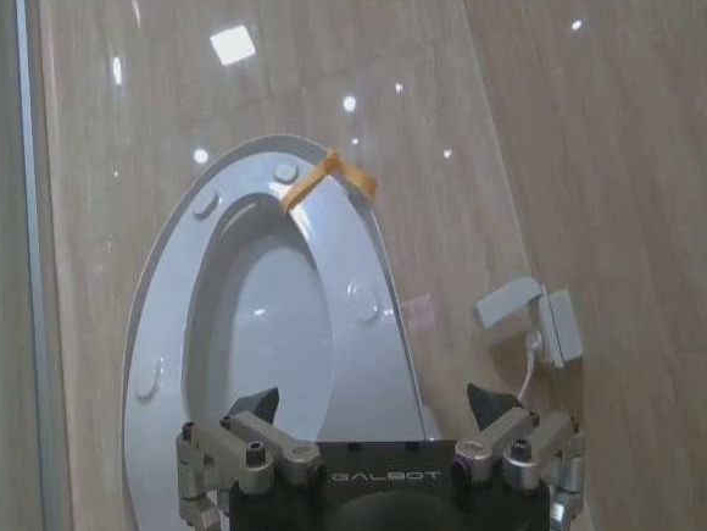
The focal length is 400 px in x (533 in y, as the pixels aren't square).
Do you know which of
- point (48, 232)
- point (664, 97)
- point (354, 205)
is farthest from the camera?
point (48, 232)

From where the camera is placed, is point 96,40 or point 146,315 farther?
point 96,40

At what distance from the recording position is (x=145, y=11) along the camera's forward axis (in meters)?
1.017

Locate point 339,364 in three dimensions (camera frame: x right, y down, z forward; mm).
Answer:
(-17, 87, 463)

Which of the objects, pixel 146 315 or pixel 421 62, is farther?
pixel 421 62

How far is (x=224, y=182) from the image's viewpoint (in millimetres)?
606

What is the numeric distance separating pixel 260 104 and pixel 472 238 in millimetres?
537

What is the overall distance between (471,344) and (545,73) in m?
0.380

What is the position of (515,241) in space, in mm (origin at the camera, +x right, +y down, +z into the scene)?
(324, -36, 786)

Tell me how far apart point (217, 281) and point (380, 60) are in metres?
0.565

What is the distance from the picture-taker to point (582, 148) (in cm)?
53.8

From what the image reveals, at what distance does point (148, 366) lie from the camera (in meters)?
0.515

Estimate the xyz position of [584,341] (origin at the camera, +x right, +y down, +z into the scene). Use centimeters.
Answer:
(36.7, 9.0, 61.5)

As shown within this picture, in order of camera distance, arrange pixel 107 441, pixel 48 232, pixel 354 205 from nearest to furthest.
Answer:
pixel 354 205 < pixel 107 441 < pixel 48 232

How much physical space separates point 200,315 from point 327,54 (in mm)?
592

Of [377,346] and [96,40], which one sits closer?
[377,346]

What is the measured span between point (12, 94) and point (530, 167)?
3.932ft

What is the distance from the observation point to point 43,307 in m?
0.887

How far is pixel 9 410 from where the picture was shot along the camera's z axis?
806 mm

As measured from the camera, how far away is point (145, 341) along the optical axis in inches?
21.01

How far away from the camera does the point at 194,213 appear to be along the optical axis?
23.33 inches

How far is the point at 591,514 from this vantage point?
2.183ft

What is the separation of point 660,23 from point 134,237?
0.974m
